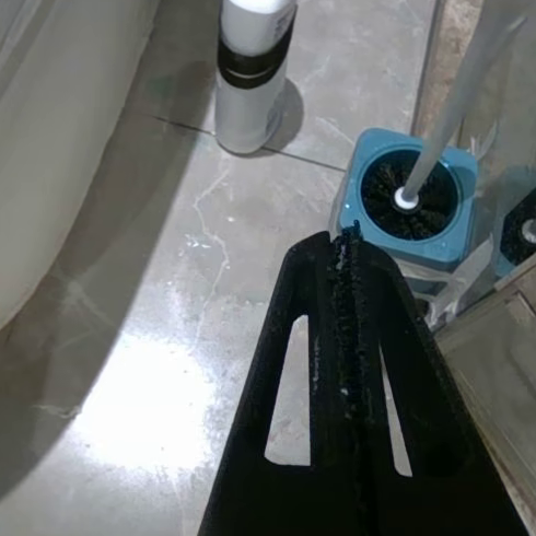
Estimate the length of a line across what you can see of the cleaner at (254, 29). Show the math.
Actual size ≈ 5.7 cm
Edges: (220, 27), (291, 33)
Apparent size = √((291 - 220)² + (33 - 27)²) = 71 px
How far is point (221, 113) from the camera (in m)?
0.662
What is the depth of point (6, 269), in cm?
60.6
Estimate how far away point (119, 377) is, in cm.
65.1
